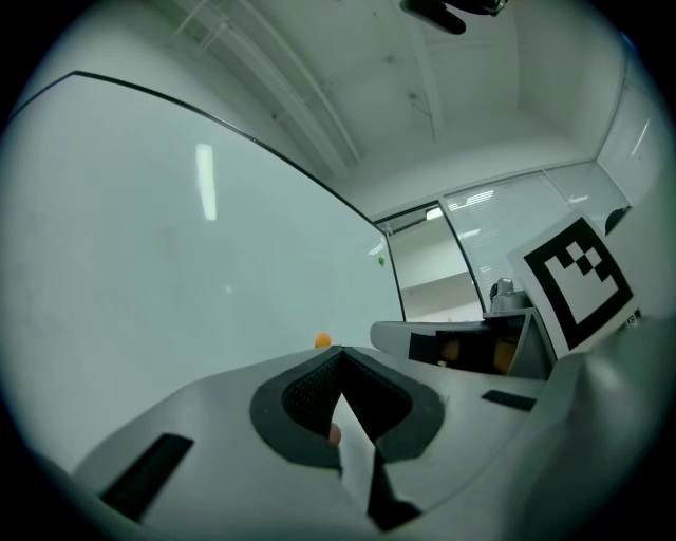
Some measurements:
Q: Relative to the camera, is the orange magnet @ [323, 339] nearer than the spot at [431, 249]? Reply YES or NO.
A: YES
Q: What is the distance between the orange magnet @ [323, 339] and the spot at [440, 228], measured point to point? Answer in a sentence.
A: I'd say 336.2 centimeters.
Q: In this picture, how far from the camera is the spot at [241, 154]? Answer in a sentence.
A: Its depth is about 23.6 centimeters.
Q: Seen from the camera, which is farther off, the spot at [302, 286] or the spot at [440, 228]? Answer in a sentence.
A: My answer is the spot at [440, 228].
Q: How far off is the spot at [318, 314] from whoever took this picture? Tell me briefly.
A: Looks like 26.1 centimeters.
